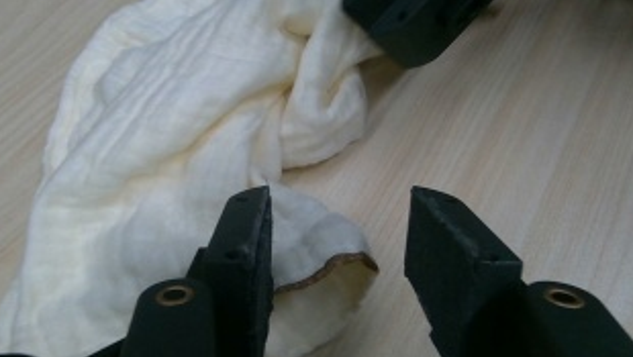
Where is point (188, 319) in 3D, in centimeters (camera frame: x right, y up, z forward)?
(-1.8, -2.0, 6.3)

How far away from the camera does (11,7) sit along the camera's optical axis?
223mm

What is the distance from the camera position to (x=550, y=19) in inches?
8.23

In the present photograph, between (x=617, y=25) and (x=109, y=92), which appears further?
(x=617, y=25)

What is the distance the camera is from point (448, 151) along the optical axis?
171 mm

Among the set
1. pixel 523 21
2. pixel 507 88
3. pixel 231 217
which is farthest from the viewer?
pixel 523 21

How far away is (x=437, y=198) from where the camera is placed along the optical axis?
9.5 cm

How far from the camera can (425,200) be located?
94mm

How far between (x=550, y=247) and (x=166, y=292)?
13.0cm

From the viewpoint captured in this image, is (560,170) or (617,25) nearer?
(560,170)

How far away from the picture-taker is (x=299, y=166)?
0.545ft

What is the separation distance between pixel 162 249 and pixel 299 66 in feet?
0.272

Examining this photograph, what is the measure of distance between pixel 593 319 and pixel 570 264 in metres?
0.094

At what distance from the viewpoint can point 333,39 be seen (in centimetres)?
16.4

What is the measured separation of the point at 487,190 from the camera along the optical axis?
0.162 metres

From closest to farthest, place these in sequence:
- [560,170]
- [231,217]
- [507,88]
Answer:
[231,217] < [560,170] < [507,88]

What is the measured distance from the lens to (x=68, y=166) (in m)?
0.141

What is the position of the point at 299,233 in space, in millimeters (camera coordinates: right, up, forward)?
(-4, -13, 100)

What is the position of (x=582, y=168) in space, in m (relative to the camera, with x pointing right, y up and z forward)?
(0.098, 0.004, 0.166)

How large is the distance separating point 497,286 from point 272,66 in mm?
109

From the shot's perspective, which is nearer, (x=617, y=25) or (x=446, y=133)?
(x=446, y=133)

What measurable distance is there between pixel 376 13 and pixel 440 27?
0.024 meters

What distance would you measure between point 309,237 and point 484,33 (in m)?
0.154
